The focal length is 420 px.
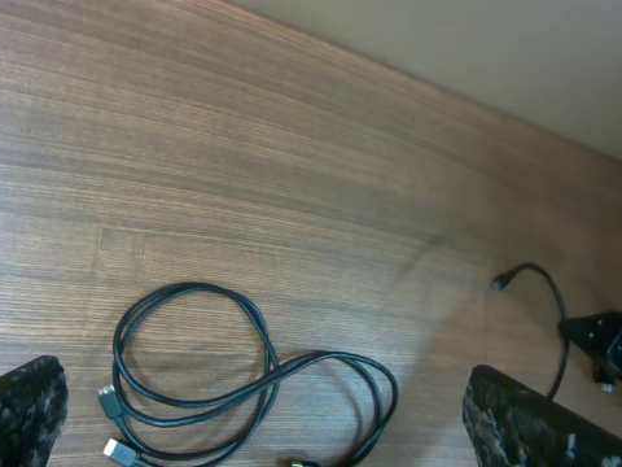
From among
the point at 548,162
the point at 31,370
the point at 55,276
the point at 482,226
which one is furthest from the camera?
the point at 548,162

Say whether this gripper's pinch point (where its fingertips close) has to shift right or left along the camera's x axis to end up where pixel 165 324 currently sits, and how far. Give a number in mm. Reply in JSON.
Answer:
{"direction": "left", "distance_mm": 120}

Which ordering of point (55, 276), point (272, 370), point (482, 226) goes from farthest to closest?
point (482, 226)
point (272, 370)
point (55, 276)

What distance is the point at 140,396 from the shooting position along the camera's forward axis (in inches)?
13.46

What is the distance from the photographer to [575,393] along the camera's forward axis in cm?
63.2

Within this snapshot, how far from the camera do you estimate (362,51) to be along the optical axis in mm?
555

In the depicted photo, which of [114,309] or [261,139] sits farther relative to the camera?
[261,139]

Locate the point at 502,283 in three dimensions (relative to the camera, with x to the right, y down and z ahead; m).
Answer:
(0.259, 0.068, 0.600)

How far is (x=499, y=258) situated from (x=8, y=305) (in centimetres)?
58.3

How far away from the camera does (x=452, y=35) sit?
52.8 cm

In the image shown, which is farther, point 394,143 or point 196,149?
point 394,143

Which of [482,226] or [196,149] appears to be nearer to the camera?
[196,149]

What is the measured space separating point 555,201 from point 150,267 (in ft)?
2.09

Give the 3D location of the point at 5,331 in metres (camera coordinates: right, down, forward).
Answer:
(-0.236, 0.076, 0.302)

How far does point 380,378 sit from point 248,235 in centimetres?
21.4

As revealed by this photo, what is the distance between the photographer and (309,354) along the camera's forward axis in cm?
42.6

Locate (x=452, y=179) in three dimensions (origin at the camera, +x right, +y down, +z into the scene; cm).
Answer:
(19.2, -7.4, 59.5)

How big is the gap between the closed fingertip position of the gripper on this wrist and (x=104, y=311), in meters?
0.30

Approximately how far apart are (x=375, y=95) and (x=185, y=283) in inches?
13.65

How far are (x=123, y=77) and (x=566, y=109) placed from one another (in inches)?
25.18

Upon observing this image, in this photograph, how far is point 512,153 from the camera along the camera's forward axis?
677 millimetres

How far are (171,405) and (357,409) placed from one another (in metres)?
0.20

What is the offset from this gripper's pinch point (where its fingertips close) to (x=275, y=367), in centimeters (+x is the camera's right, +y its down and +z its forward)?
(-2.5, 9.6, 31.1)

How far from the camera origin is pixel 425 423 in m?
0.49

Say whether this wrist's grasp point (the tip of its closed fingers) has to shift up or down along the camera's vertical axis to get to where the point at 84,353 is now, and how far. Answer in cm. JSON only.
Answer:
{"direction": "down", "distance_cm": 6.5}

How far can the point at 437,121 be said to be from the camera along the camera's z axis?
1.984ft

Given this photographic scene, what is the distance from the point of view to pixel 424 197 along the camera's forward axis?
0.56 metres
